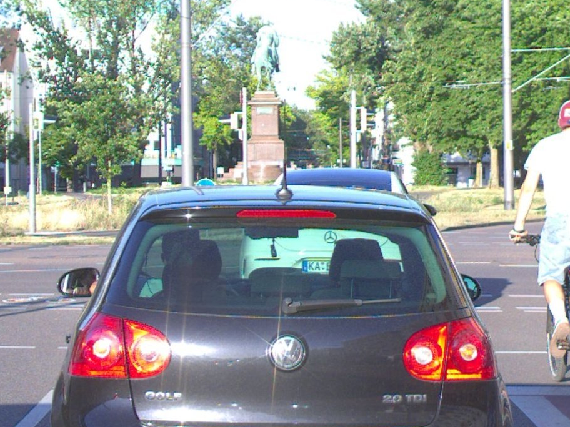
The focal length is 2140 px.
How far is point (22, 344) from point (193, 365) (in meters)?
10.2

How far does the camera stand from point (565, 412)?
13.6 meters

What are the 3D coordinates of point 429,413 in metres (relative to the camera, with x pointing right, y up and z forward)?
(0.49, -0.68, 7.33)

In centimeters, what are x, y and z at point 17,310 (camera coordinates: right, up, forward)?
(-269, -97, 2157)

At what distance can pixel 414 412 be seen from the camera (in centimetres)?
734

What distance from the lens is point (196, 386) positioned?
738 cm

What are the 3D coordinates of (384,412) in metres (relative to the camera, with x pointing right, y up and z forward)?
(0.34, -0.68, 7.40)

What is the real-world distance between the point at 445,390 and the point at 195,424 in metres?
0.92

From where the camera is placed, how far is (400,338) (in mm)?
7381

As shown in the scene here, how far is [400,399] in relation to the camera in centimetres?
736

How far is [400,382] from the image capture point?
7.45 metres

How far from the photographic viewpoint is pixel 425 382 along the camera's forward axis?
713 cm

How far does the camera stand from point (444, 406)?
7407mm

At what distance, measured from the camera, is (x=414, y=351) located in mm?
7338
